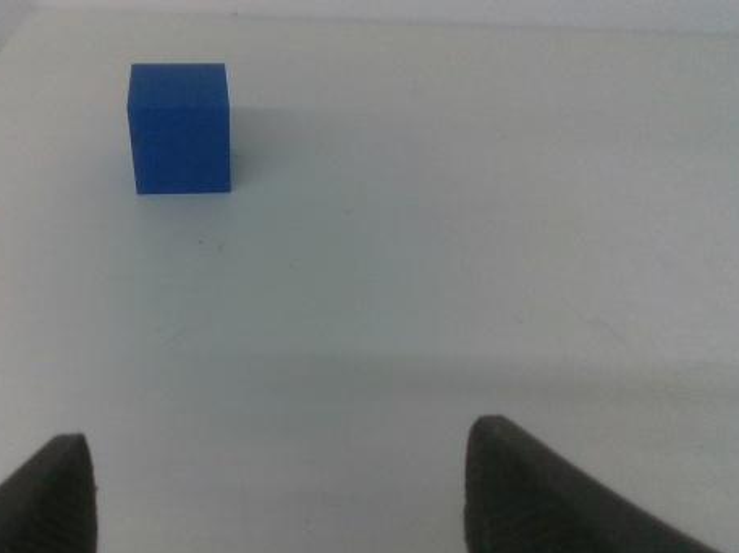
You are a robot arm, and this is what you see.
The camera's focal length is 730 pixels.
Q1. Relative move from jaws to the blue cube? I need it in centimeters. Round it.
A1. left by 5, up by 1, forward by 27

